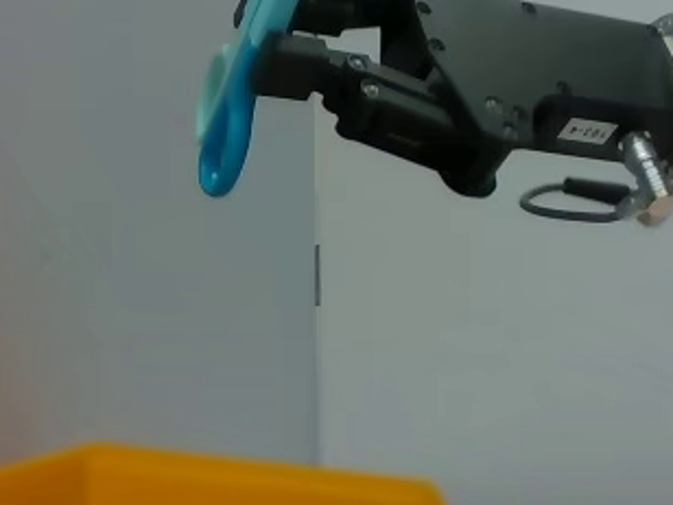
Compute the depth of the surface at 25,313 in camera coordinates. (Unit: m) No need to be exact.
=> 0.63 meters.
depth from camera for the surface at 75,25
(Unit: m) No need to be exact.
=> 0.66 meters.
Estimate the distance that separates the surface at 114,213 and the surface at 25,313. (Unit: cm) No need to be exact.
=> 9 centimeters.
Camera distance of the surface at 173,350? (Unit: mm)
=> 762 millimeters.
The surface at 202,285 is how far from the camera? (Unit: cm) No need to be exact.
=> 79 centimeters.
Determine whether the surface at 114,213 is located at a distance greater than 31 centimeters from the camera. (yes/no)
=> Yes.
